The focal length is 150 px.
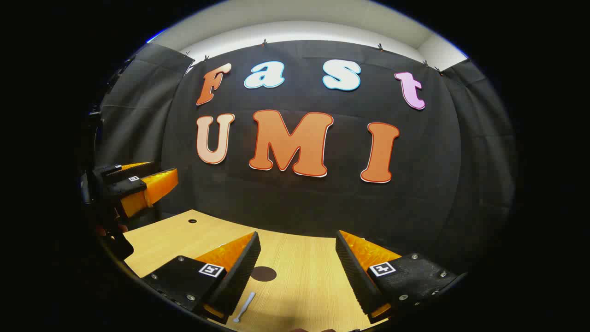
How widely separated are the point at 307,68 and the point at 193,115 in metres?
0.741

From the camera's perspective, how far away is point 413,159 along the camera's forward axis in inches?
20.46

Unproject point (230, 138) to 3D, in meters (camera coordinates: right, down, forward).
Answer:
(-0.329, -0.182, 0.679)

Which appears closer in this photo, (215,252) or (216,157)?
(215,252)

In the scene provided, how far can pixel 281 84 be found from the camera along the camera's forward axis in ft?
1.956

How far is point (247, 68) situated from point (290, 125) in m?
0.498

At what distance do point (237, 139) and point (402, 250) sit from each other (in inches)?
44.69

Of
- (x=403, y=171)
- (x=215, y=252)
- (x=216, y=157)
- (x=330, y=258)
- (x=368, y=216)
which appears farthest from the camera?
(x=216, y=157)

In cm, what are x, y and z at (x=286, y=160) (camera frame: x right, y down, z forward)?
(-4.4, -4.8, 64.2)

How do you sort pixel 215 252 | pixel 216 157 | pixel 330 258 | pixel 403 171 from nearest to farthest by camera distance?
pixel 215 252 < pixel 330 258 < pixel 403 171 < pixel 216 157

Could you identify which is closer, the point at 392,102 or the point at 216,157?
the point at 392,102

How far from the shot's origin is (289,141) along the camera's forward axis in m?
0.620

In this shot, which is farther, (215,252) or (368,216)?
(368,216)

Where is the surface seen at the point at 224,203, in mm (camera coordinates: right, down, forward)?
(-410, 210, 758)

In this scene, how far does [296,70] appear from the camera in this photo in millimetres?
574

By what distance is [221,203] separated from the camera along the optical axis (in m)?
0.761

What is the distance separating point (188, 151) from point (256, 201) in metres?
0.590

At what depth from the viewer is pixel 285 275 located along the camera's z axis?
36.7 centimetres

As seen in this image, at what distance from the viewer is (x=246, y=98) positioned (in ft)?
2.084

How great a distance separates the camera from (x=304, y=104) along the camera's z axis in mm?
589

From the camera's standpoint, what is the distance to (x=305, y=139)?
606mm

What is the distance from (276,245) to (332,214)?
0.983 feet

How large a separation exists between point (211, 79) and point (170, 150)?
635mm
